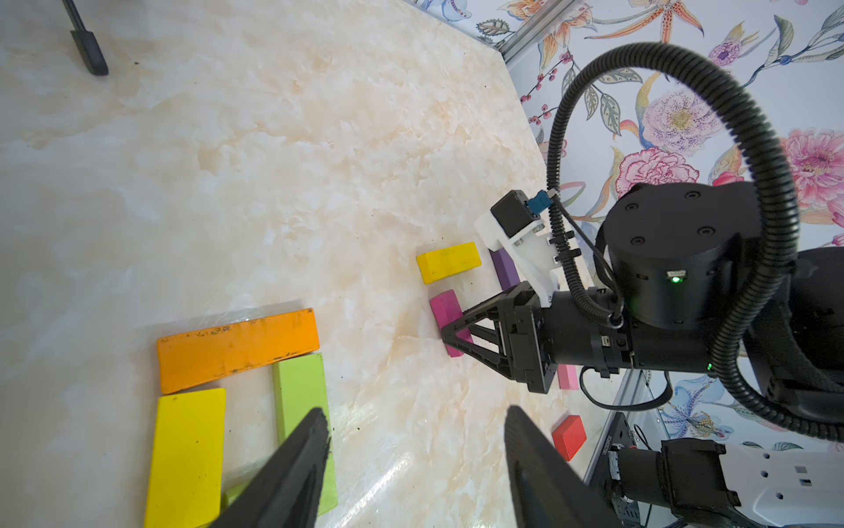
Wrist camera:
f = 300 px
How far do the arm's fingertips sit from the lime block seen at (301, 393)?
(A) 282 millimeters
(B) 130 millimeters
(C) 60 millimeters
B
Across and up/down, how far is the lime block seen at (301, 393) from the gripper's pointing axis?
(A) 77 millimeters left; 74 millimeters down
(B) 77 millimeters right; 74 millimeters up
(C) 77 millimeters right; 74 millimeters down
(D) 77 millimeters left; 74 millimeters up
A
